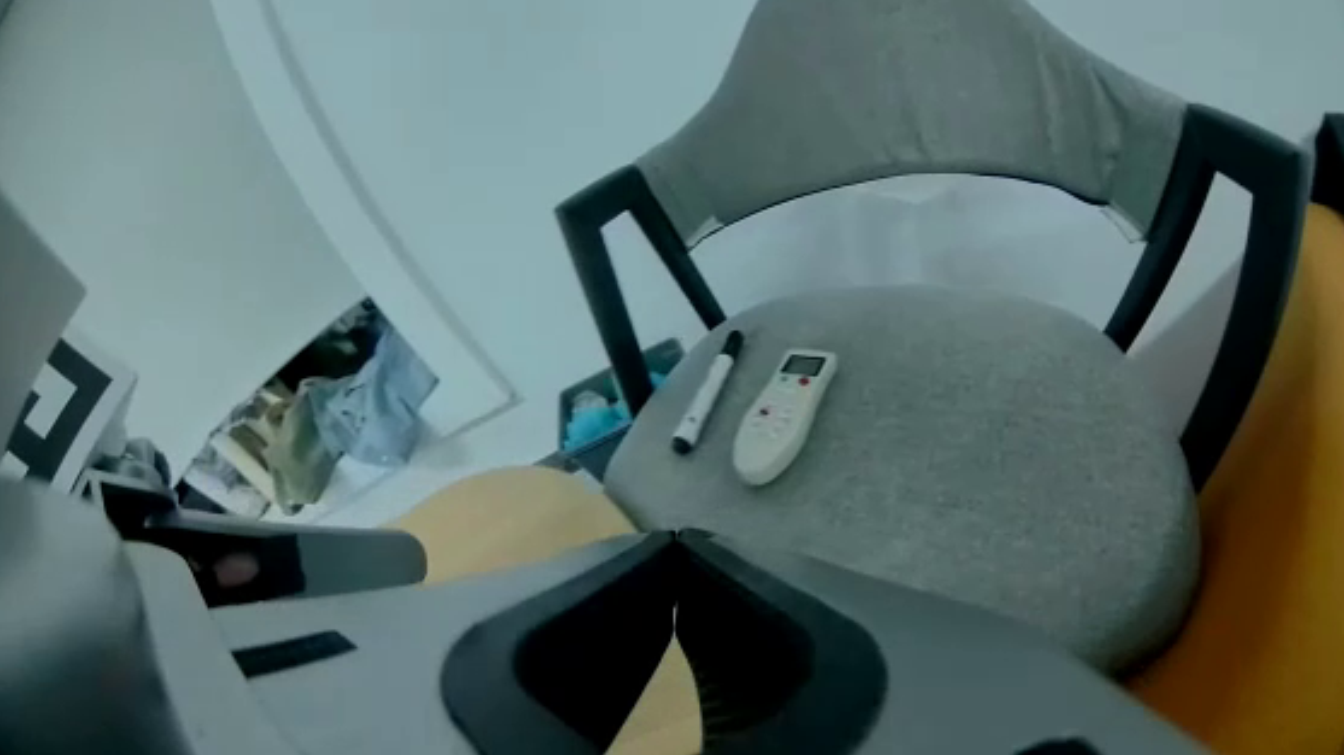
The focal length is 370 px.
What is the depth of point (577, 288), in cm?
70.7
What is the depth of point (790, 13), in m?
0.32
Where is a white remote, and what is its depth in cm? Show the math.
Location: (782, 408)
Opposite edges: (754, 401), (810, 429)
Size in pixels = √((810 − 754)² + (429 − 401)²) = 63 px
True size ≈ 4.4 cm
Distance = focal length × true size ÷ size in pixels = 370 × 4.4 ÷ 63 = 25.8 cm
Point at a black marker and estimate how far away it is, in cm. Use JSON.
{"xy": [703, 394], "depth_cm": 30.4}
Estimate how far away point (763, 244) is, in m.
0.80
